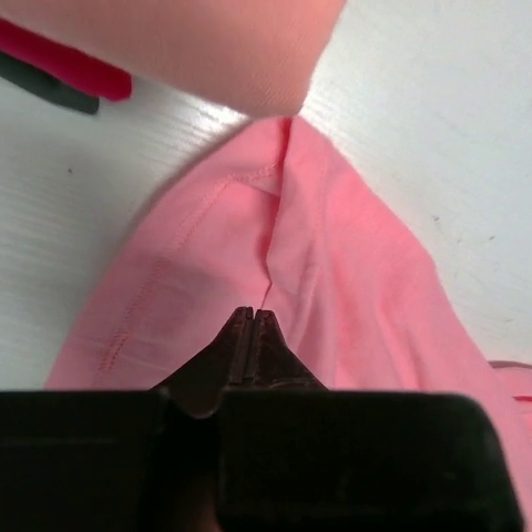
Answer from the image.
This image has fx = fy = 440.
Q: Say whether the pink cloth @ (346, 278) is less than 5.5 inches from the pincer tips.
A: Yes.
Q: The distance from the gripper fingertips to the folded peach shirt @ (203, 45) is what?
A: Roughly 9.6 centimetres.
